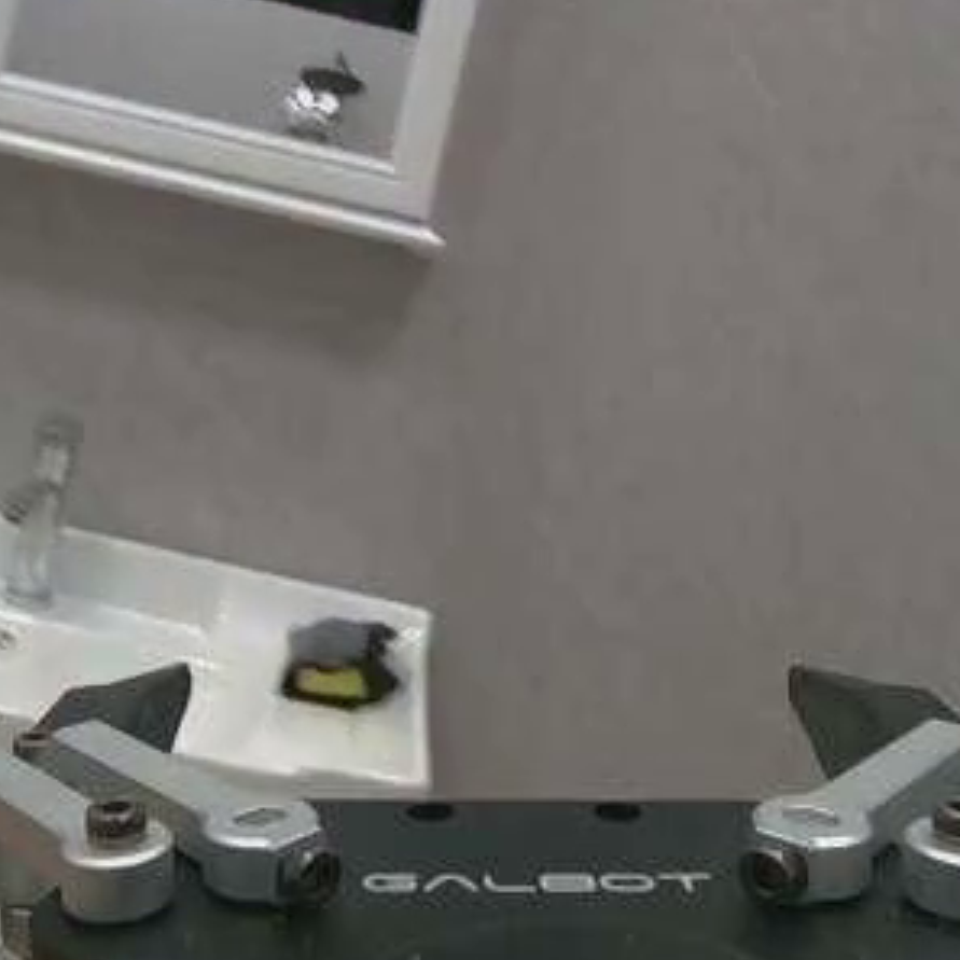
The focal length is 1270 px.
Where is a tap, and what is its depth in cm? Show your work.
Location: (33, 505)
Edges: (18, 607), (53, 416)
Size in the image = sqrt((53 - 18)^2 + (607 - 416)^2) = 194 px
Real size ≈ 19.5 cm
Distance from the camera = focal length * real size / size in the image = 1270 * 19.5 / 194 = 127.7 cm
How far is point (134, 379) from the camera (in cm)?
131.7
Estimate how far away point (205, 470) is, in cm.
132.3
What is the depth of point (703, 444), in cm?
132.5
